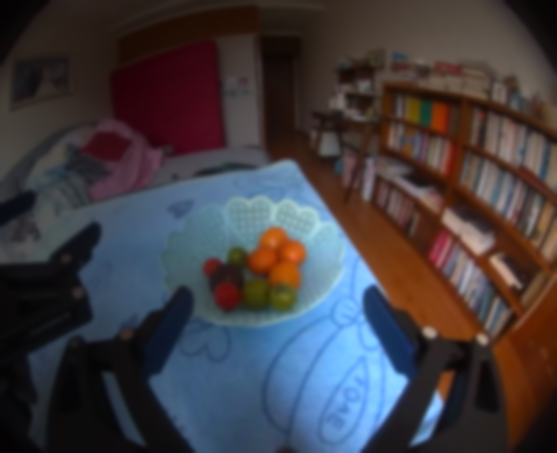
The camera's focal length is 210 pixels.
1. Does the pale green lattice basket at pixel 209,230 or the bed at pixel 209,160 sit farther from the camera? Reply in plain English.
That would be the bed.
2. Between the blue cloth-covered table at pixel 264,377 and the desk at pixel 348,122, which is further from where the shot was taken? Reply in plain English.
the desk
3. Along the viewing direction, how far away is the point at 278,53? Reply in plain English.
That's 382cm.
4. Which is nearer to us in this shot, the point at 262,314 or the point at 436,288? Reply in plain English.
The point at 262,314 is nearer.
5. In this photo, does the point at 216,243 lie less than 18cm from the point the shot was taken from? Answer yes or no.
no
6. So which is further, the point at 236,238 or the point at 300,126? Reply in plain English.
It's the point at 300,126.
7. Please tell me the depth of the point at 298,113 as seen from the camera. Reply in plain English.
Close to 478cm.
